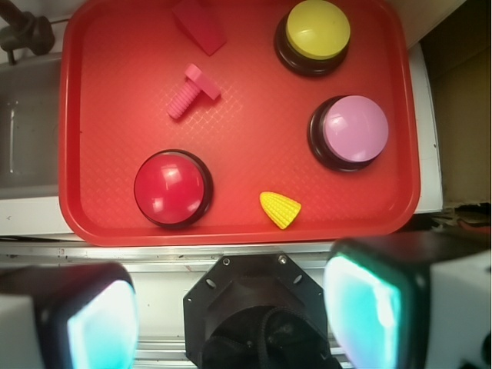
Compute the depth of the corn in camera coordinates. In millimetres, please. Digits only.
271
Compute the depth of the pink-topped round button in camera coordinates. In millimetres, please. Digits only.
268
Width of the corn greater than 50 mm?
No.
